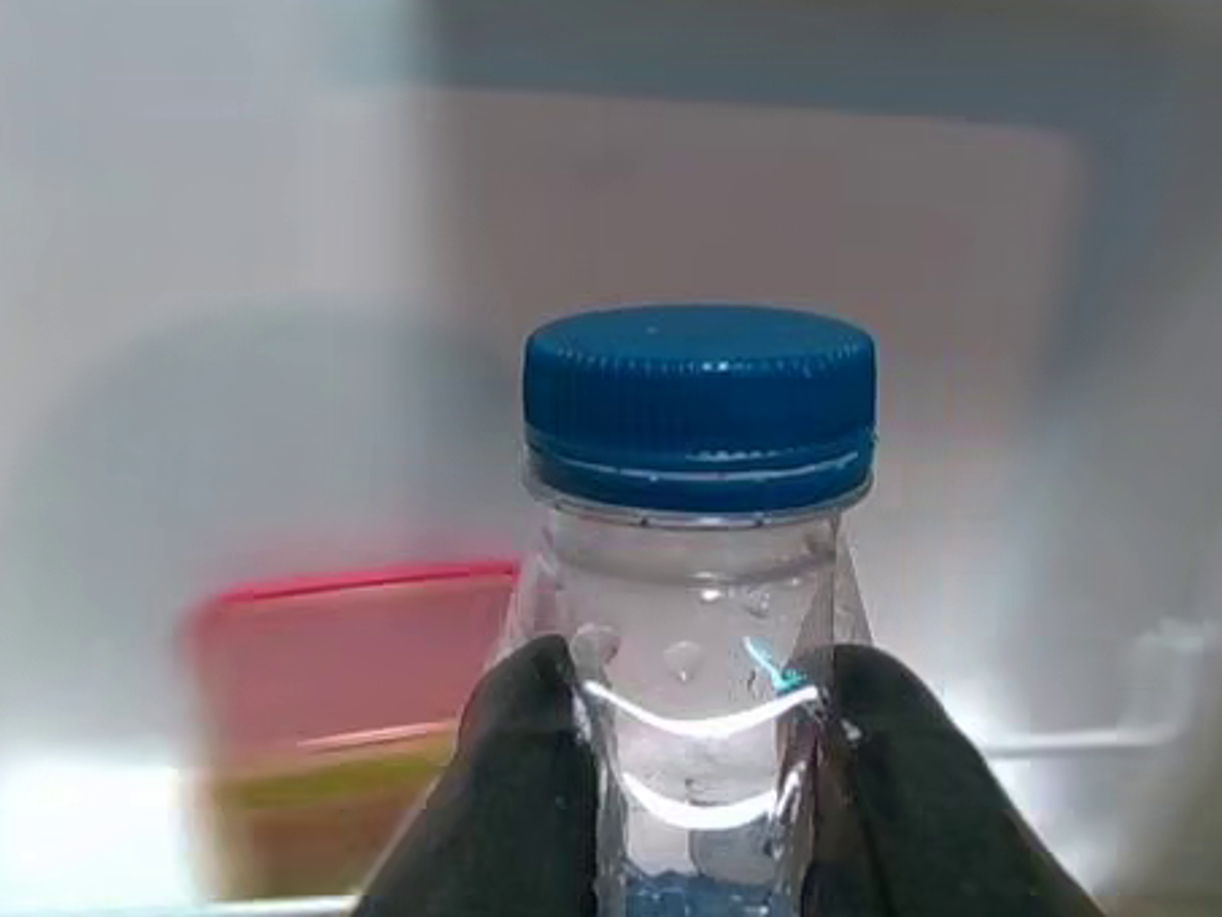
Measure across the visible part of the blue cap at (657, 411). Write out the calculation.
True span ~ 2.7 cm
Edges: (524, 411), (875, 411)
Span in pixels = 875 - 524 = 351 px
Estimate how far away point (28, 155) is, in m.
0.237
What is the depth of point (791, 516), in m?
0.082
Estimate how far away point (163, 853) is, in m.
0.287
